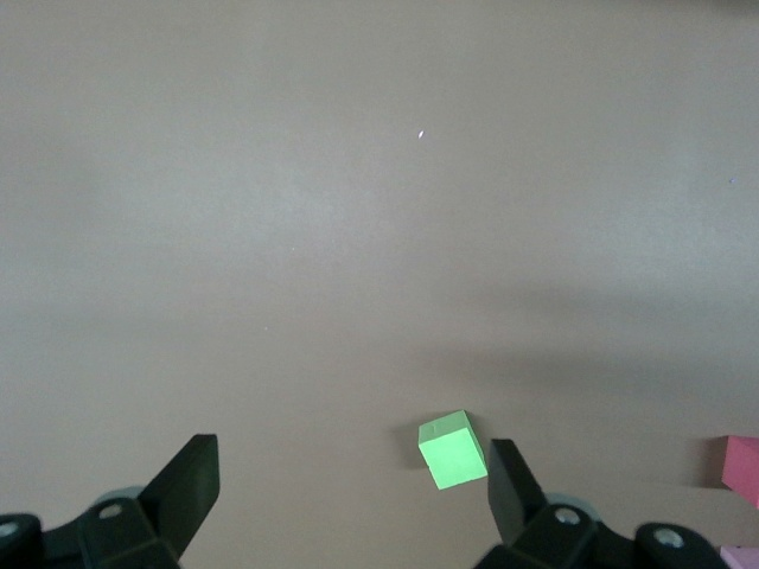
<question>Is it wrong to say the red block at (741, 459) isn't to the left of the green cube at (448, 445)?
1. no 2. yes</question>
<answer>1</answer>
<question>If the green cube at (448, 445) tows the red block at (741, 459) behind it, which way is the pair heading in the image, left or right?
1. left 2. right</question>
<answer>1</answer>
